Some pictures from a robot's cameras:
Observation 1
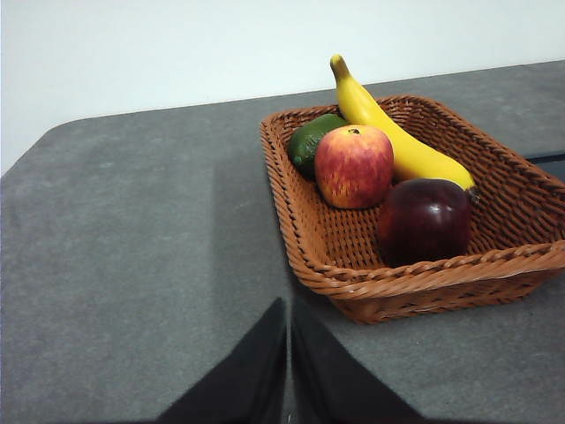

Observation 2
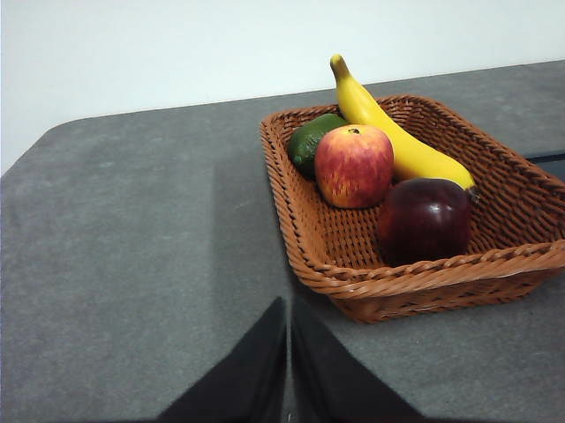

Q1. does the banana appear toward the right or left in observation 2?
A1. right

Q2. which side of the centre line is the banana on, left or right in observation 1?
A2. right

